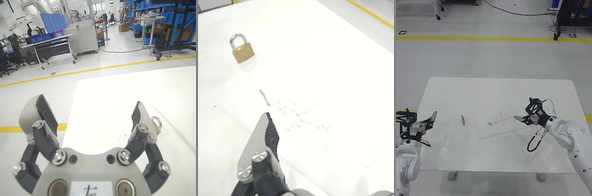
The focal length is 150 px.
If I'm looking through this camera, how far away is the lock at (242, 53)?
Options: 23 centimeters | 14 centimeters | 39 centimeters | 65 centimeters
39 centimeters
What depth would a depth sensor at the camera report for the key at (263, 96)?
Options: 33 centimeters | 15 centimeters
33 centimeters
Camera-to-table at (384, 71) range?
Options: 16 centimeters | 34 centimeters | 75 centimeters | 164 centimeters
34 centimeters
